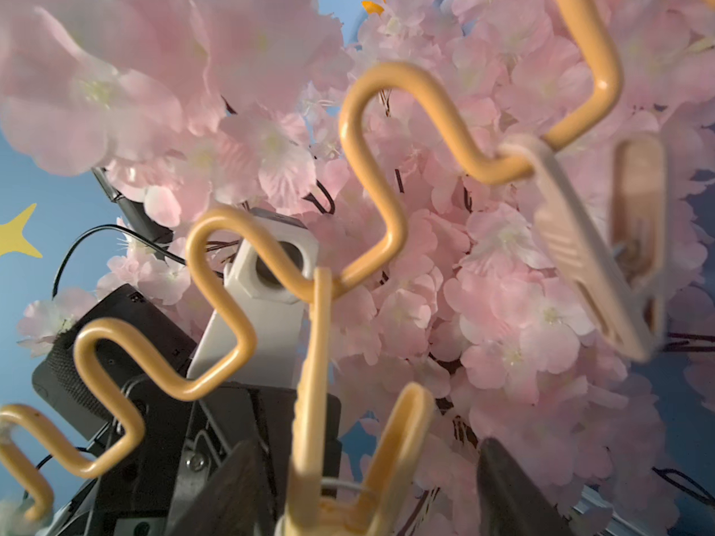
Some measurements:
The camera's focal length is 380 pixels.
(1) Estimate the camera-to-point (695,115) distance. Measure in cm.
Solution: 14.5
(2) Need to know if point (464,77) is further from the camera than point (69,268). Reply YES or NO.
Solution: NO
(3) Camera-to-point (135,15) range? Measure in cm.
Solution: 10.1
